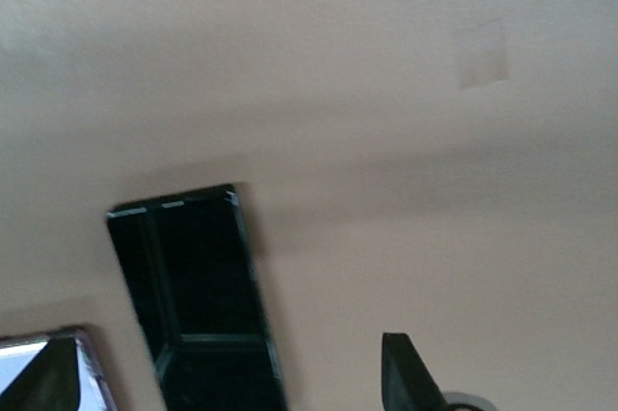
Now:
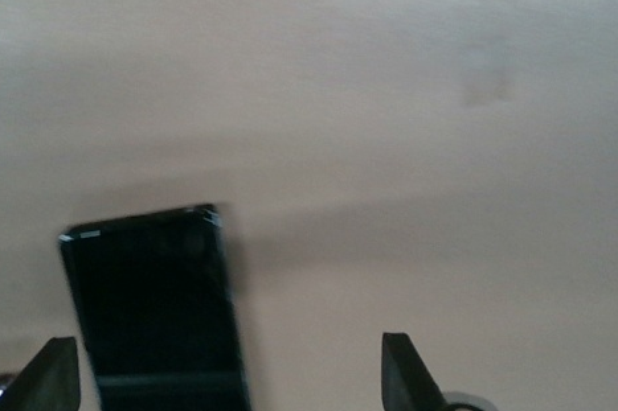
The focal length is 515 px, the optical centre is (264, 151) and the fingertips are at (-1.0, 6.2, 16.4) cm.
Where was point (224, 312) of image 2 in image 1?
[246, 280]
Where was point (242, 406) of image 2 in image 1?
[268, 364]
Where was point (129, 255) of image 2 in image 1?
[162, 229]
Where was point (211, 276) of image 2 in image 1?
[233, 248]
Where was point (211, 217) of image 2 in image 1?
[230, 197]
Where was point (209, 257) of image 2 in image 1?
[230, 231]
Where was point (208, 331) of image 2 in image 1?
[233, 296]
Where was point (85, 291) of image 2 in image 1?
[129, 259]
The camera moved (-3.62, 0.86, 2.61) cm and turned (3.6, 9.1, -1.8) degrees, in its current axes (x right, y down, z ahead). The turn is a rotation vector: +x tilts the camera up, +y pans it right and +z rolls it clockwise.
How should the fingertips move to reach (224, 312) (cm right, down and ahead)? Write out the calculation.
In image 1: (246, 280)
Lens distortion: small
With the camera's turn undone = (246, 280) rotated by (-3.6, -9.1, 1.8) degrees = (157, 316)
Disparity in x = 157 - 224 = -67 px
Pixels from centre = 157 - 264 = -107 px
Depth = (focal length · move right - pixels from centre · move ahead) / disparity = (515 · (-3.62) - (-107) · 2.61) / (-67) = (-1864.3 - (-279.27)) / (-67) = -1585.03 / (-67) = 23.7 cm
Right of the camera = (x - centre x) · depth / focal length = (224 - 264) · 23.7 / 515 = -1.8 cm
Down from the camera = (y - centre y) · depth / focal length = (312 - 151) · 23.7 / 515 = 7.4 cm
From the fingertips = (right, down, depth) - fingertips = (-1.8, 7.4, 23.7) - (-1.0, 6.2, 16.4) = (-0.8, 1.2, 7.3) cm
Would the fingertips close on that exact spot? no
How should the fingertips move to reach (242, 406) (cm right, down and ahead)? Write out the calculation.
In image 1: (268, 364)
Lens distortion: small
With the camera's turn undone = (268, 364) rotated by (-3.6, -9.1, 1.8) degrees = (177, 405)
Disparity in x = 177 - 242 = -65 px
Pixels from centre = 177 - 264 = -87 px
Depth = (focal length · move right - pixels from centre · move ahead) / disparity = (515 · (-3.62) - (-87) · 2.61) / (-65) = (-1864.3 - (-227.07)) / (-65) = -1637.23 / (-65) = 25.2 cm
Right of the camera ≈ -1.1 cm
Down from the camera ≈ 12.7 cm
From the fingertips = (right, down, depth) - fingertips = (-1.1, 12.7, 25.2) - (-1.0, 6.2, 16.4) = (-0.1, 6.5, 8.8) cm
Would the fingertips close on that exact spot? no
